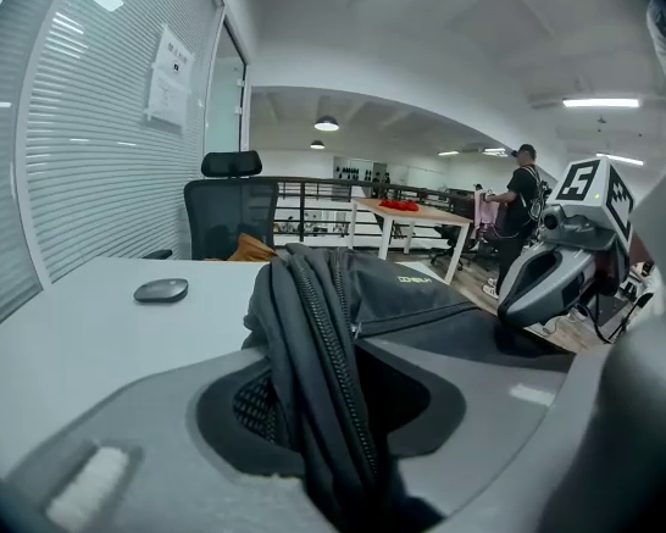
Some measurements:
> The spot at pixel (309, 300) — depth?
Around 0.10 m
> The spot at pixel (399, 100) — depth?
Around 1.83 m
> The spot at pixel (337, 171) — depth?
Around 3.82 m
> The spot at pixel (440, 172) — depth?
Around 4.09 m
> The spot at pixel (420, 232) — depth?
Around 3.39 m
